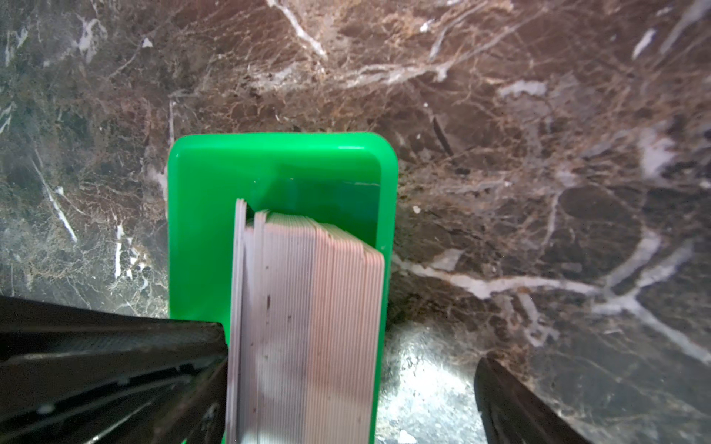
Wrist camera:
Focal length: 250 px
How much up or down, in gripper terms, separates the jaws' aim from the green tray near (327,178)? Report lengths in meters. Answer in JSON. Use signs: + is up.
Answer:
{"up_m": 0.055}
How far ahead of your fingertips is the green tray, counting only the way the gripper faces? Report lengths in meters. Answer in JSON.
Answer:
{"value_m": 0.056}
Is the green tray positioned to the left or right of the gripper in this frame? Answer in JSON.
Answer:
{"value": "left"}
